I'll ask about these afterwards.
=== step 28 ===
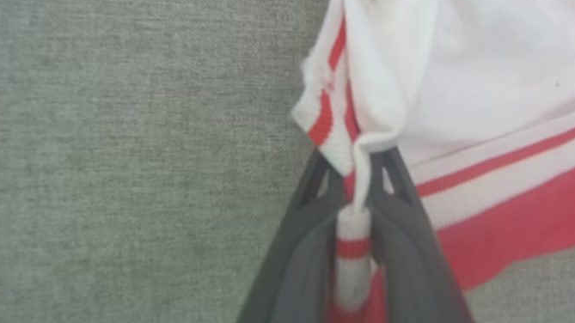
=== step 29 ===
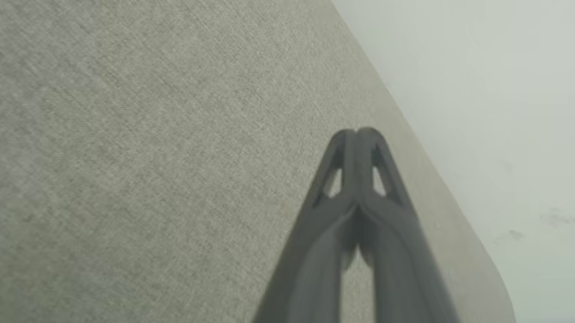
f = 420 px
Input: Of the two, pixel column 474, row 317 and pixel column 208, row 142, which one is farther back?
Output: Pixel column 474, row 317
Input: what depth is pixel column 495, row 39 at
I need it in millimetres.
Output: ~580 mm
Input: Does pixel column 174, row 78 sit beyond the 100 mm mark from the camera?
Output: Yep
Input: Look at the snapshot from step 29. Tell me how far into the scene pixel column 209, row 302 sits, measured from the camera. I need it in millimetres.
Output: ~203 mm
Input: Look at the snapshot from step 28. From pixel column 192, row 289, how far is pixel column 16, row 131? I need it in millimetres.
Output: ~68 mm
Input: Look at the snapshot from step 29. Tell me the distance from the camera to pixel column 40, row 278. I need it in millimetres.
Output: ~158 mm
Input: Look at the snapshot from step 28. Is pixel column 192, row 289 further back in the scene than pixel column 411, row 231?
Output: Yep
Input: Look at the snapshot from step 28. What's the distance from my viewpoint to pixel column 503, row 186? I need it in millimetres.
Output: ~132 mm
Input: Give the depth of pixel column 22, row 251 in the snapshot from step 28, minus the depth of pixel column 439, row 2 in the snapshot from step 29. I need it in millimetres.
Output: -428 mm
